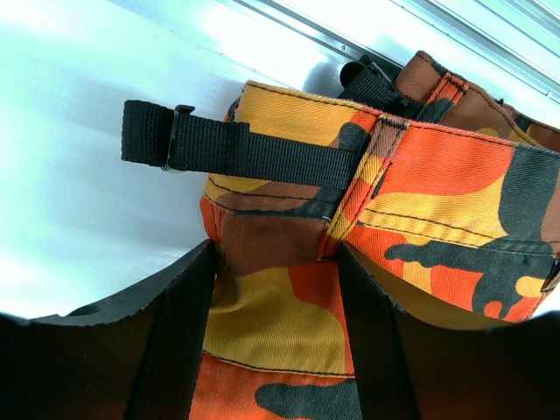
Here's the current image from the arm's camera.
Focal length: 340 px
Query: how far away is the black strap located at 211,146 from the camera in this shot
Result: 10.9 cm
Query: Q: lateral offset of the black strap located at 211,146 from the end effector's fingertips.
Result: 2.0 cm left
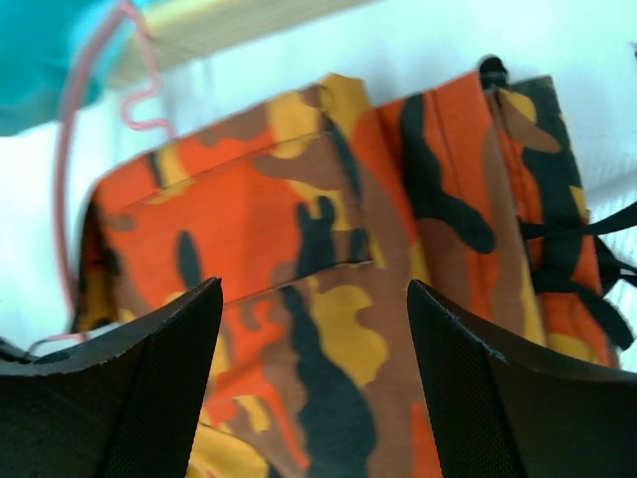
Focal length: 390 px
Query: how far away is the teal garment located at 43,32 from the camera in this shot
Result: 25.7 cm
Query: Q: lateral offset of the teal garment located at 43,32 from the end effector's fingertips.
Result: 18.1 cm left
